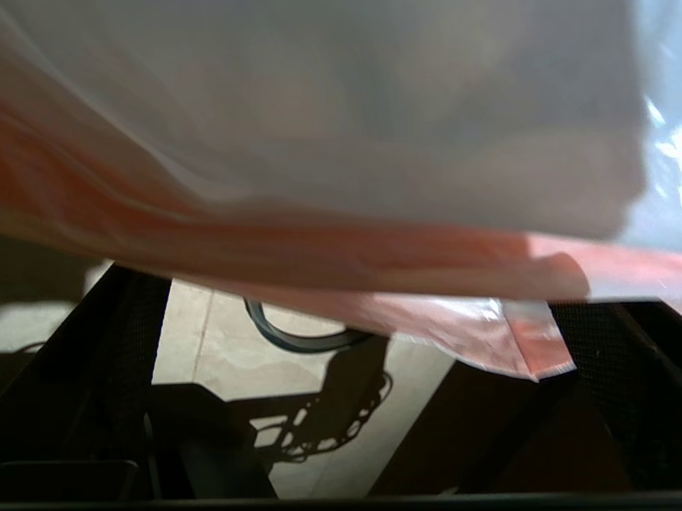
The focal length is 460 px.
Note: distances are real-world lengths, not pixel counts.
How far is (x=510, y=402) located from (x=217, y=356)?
2.559 feet

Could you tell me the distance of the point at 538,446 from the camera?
1.104 meters

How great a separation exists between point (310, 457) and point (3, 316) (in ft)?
1.870

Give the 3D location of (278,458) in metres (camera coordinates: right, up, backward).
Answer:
(-0.107, -0.338, -0.764)

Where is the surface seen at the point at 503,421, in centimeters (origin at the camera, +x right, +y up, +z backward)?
(38.2, -39.7, -112.8)

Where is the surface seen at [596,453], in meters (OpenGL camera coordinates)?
(0.531, -0.416, -1.000)

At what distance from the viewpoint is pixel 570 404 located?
3.466 ft

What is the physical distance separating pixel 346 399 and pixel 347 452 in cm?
17.8

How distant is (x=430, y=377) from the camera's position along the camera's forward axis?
0.835 metres

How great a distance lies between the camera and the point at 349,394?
2.438ft

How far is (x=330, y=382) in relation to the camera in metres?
0.697

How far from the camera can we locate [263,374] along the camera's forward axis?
617 millimetres

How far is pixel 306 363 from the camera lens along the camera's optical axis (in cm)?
64.3

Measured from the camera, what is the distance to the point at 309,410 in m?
0.720

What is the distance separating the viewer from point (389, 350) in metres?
0.716

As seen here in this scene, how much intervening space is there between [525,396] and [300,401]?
2.085 feet
